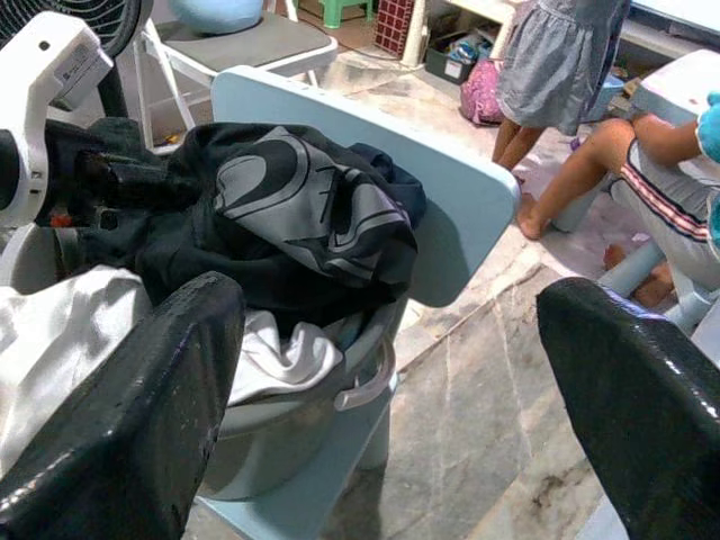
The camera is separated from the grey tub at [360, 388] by 35.8 cm.
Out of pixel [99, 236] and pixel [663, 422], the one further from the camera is pixel [99, 236].
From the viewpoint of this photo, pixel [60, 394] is 27.1 cm away.
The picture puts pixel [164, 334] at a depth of 6.9 cm.
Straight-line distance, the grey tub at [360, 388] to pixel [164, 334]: 30.3 cm.
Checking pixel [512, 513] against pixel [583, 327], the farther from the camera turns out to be pixel [512, 513].
